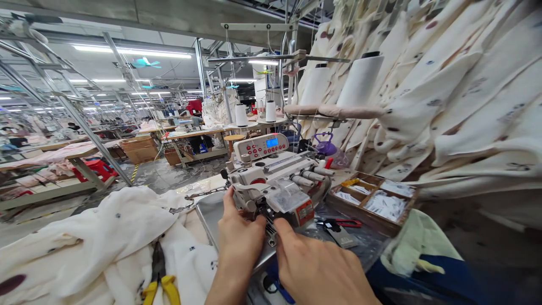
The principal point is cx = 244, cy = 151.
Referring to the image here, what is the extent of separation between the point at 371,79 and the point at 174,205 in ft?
2.334

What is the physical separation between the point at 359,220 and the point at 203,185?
1.675 feet

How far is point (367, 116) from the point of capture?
1.120 ft

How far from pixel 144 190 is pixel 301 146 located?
1.618 feet

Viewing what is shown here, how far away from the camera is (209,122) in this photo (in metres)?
2.150

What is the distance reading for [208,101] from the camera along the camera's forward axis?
252.8cm

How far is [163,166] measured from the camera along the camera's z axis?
264.5 cm

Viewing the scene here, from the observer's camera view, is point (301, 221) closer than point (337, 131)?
Yes

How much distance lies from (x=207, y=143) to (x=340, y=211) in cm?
243.4

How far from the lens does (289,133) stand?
1.717 ft

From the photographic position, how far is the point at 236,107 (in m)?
0.514

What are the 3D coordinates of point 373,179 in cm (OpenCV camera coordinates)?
(42.8, 12.4, 44.0)

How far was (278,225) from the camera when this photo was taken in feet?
0.618

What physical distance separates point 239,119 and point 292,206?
46.2cm

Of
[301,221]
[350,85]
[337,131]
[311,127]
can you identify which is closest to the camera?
[301,221]

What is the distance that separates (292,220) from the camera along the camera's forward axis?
0.275 meters

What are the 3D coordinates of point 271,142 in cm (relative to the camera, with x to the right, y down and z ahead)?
(6.8, -2.9, 33.6)

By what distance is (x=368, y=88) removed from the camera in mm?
351

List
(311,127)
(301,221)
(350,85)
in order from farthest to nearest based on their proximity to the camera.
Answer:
(311,127)
(350,85)
(301,221)

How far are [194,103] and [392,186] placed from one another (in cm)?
384.9

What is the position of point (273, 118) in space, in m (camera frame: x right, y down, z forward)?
(0.124, -0.191, 0.572)

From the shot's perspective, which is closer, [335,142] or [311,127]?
[335,142]
